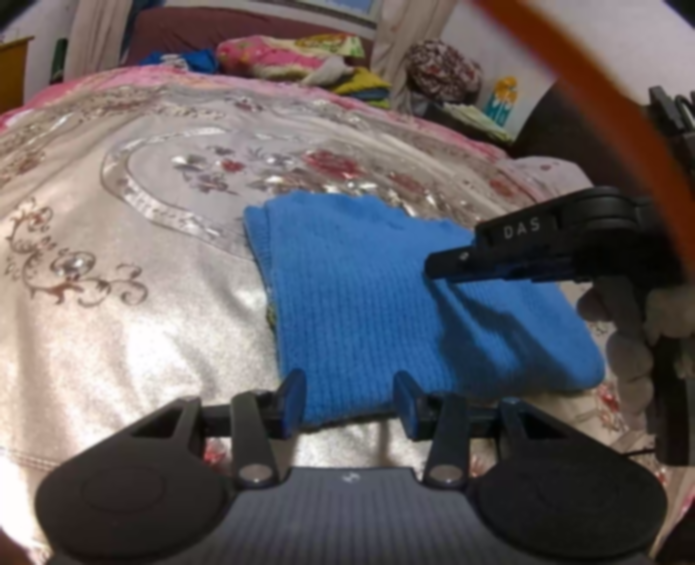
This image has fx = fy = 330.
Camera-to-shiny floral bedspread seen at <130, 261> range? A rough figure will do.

0.18 m.

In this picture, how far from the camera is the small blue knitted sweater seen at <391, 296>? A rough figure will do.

0.21 m.

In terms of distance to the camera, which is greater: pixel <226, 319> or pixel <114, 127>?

Pixel <114, 127>.

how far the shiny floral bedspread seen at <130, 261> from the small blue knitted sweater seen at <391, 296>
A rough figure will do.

0.18 m.

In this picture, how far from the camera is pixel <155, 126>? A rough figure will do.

0.36 m.

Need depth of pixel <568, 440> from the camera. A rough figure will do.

0.06 m.

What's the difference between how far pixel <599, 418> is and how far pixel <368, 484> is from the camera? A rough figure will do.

0.19 m.

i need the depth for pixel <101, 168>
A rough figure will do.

0.25 m.

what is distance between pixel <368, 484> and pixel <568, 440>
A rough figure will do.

0.05 m.

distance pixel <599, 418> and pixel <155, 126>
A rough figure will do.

0.67 m.

